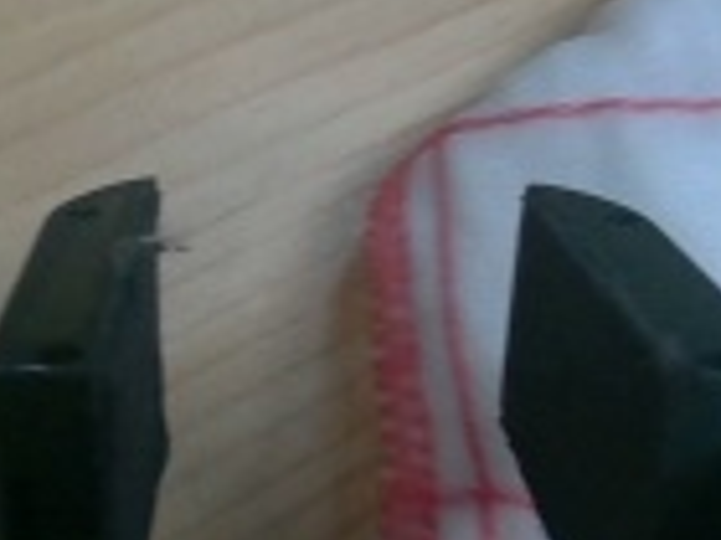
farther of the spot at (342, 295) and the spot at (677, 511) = spot at (342, 295)
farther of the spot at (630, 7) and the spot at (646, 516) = spot at (630, 7)
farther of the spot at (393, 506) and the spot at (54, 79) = spot at (54, 79)
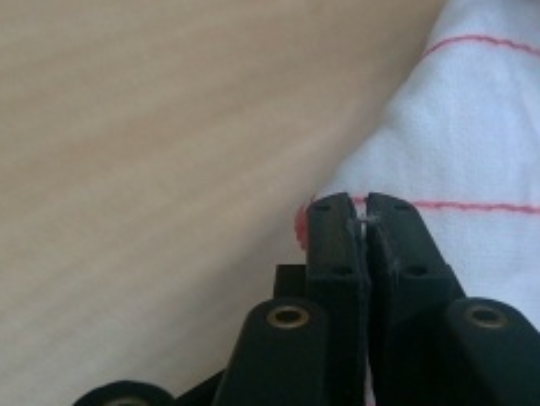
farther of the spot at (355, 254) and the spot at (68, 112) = spot at (68, 112)
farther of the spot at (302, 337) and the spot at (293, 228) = spot at (293, 228)
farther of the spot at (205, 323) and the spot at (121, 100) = spot at (121, 100)
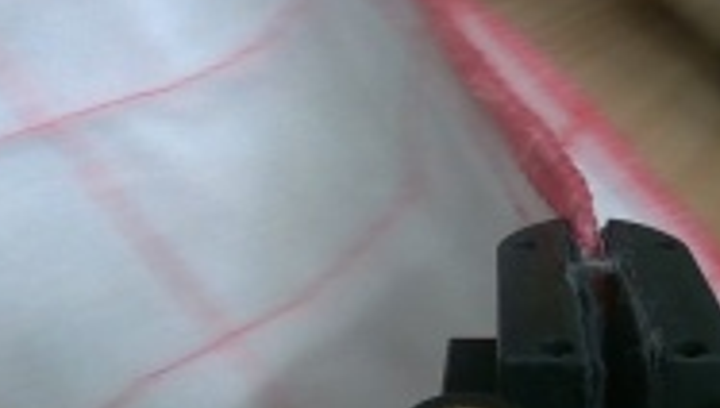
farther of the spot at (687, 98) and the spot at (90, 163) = spot at (687, 98)
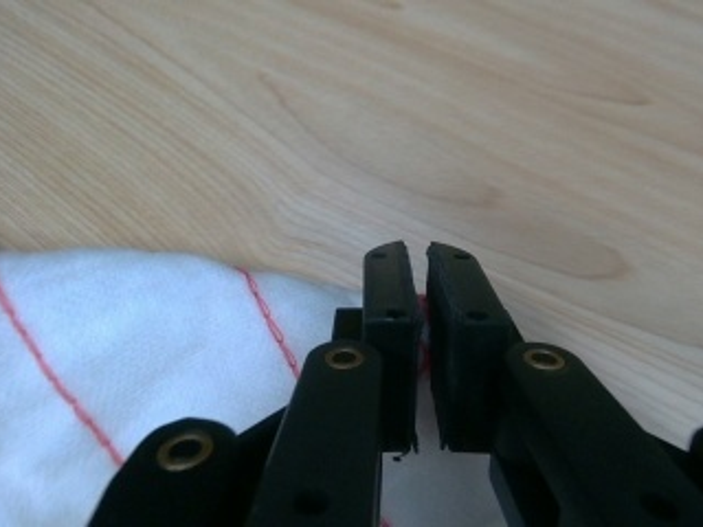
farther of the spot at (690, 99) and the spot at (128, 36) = spot at (128, 36)
